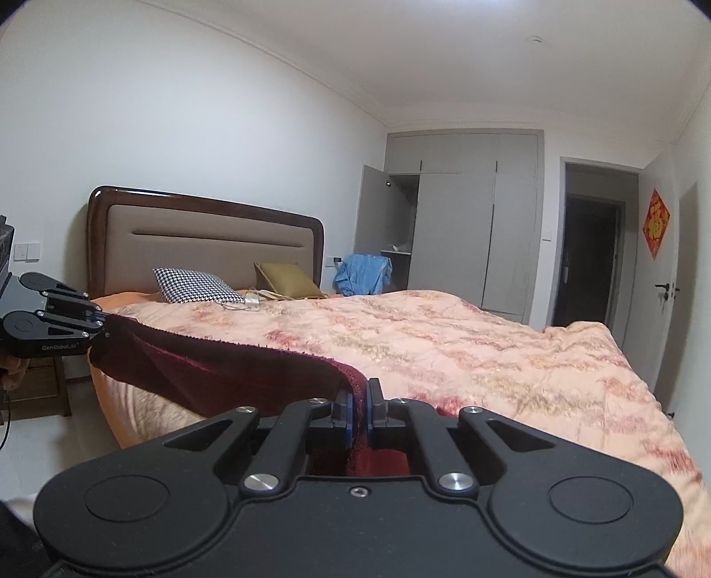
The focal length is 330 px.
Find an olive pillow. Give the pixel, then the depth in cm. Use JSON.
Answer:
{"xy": [289, 274], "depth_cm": 223.4}

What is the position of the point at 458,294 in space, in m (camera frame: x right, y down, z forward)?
(0.961, -0.124, 3.171)

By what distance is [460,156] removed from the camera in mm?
3070

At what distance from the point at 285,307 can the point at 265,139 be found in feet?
5.323

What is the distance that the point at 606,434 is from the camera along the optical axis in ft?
1.564

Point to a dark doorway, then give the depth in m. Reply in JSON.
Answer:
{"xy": [591, 258], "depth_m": 3.647}

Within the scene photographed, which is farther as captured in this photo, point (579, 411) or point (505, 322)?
point (505, 322)

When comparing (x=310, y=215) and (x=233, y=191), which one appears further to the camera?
(x=310, y=215)

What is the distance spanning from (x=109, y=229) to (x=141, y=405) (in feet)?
4.373

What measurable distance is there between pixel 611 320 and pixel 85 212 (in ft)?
16.879

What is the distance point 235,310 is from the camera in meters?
1.185

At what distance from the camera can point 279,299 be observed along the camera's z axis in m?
1.919

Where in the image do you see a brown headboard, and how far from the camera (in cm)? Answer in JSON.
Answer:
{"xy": [200, 249], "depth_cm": 181.7}

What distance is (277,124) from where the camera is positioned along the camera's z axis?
91.50 inches

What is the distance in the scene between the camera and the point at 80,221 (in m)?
1.264

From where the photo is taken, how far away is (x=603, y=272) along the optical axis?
3.560 m

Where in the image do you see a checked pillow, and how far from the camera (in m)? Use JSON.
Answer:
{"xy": [196, 285], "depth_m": 1.472}

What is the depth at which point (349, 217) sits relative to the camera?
3270 millimetres

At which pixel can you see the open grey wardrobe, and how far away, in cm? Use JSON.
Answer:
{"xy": [467, 214], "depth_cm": 307.6}

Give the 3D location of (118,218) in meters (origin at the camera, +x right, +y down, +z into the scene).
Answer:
(-1.285, -0.469, 1.382)

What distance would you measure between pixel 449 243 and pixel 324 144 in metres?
1.549

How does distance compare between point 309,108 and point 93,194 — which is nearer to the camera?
point 93,194

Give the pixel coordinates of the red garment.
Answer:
(231, 369)
